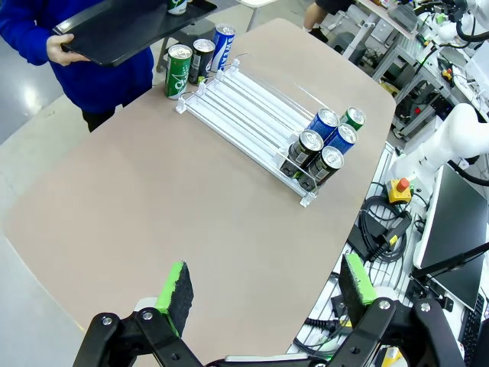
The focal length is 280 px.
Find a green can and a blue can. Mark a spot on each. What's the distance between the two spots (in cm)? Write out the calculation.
Green can: pixel (179, 53), depth: about 52.8 cm
Blue can: pixel (325, 121), depth: about 54.5 cm
Gap across the image: about 33.9 cm
Depth gap = 54.5 - 52.8 = 1.7 cm
Straight-line distance = sqrt(gap across the image^2 + depth gap^2) = sqrt(33.9^2 + 1.7^2) = 33.9 cm
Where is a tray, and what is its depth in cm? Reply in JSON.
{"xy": [112, 30], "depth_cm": 53.8}
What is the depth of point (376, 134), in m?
0.81
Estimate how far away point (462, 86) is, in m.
1.57
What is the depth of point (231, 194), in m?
0.57
